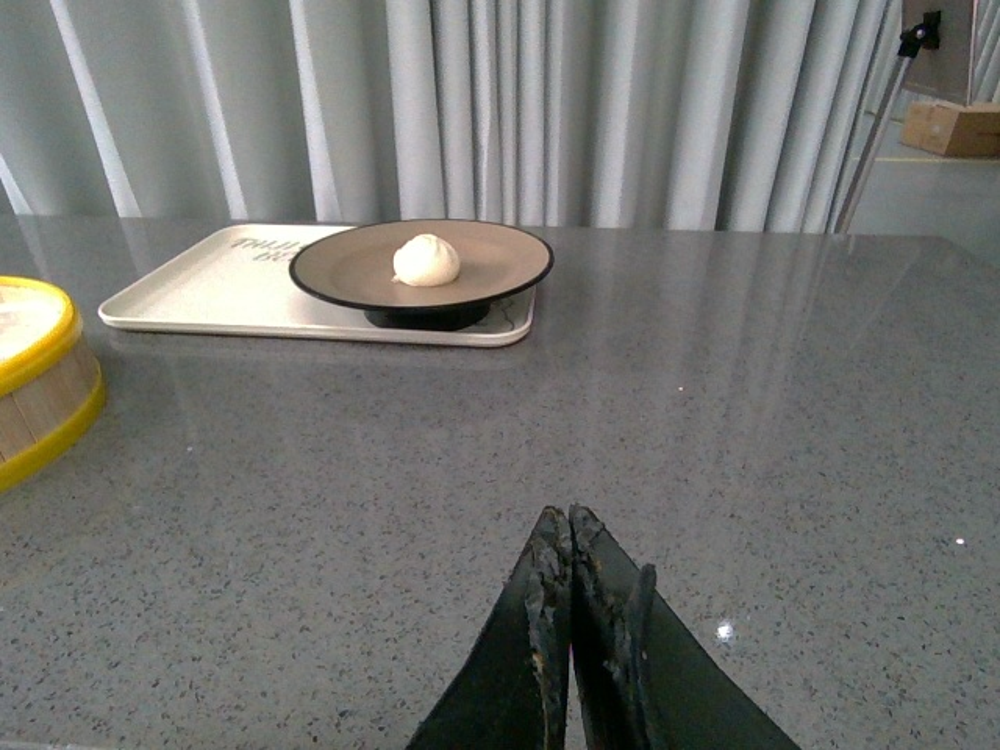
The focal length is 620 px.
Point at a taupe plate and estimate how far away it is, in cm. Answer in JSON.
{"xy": [346, 269], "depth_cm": 55.9}
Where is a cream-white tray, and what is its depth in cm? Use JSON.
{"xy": [227, 285], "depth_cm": 61.5}
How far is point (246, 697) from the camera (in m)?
0.246
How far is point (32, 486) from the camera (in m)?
0.358
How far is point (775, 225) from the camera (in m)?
0.776
